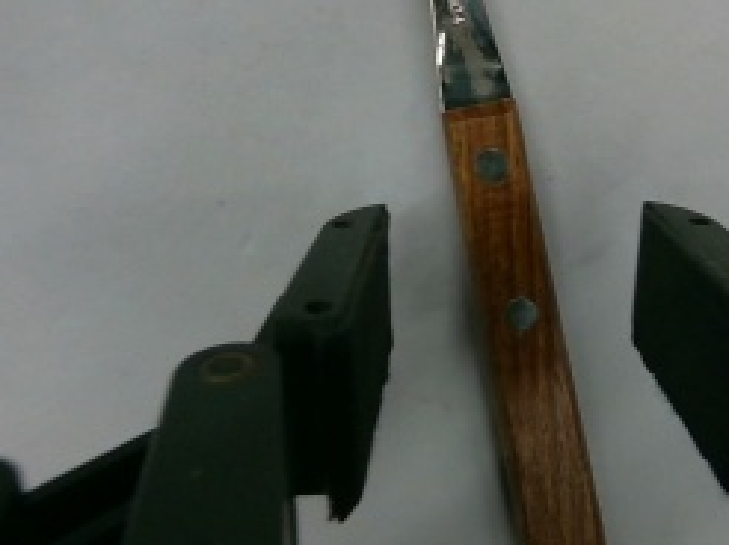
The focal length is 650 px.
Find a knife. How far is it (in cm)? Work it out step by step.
Location: (543, 448)
Edge pixels: (461, 217), (534, 203)
Size in pixels = √((534 - 461)² + (217 - 203)²) = 74 px
Physical size ≈ 1.3 cm
Distance = focal length × physical size / size in pixels = 650 × 1.3 / 74 = 11.4 cm
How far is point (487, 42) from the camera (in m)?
0.116
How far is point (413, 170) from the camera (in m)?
0.121
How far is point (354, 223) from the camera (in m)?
0.094
